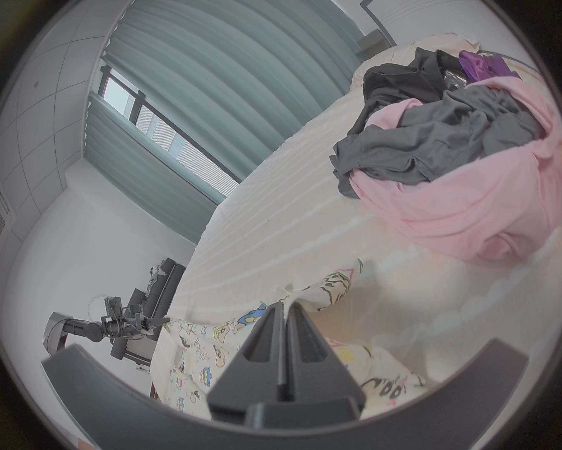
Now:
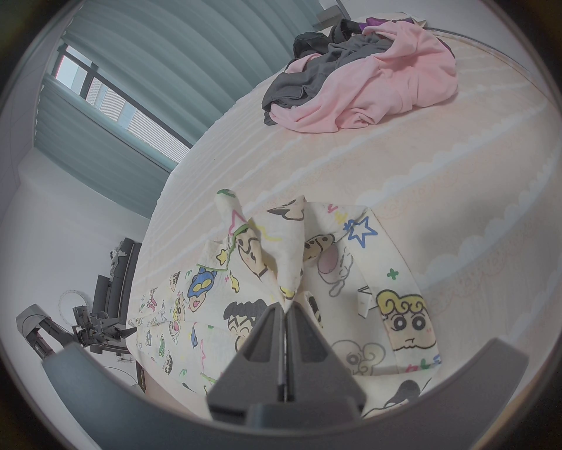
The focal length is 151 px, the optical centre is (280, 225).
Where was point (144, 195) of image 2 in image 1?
[191, 221]
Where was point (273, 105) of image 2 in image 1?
[358, 173]
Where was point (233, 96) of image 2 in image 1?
[282, 134]
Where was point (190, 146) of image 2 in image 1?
[239, 181]
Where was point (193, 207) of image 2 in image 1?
[242, 285]
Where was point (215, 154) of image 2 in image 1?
[268, 212]
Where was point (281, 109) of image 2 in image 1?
[372, 183]
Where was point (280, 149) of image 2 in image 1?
[380, 263]
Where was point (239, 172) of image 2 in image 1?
[309, 272]
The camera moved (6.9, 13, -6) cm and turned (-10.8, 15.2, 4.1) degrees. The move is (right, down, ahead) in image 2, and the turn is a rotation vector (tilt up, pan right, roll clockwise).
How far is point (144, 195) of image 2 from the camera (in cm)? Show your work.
Same point in image 1: (191, 221)
Lens distortion: too large to triangulate
Depth by eye ≈ 176.7 cm
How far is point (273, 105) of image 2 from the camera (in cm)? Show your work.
Same point in image 1: (358, 173)
Lens distortion: too large to triangulate
Depth by eye ≈ 26.9 cm
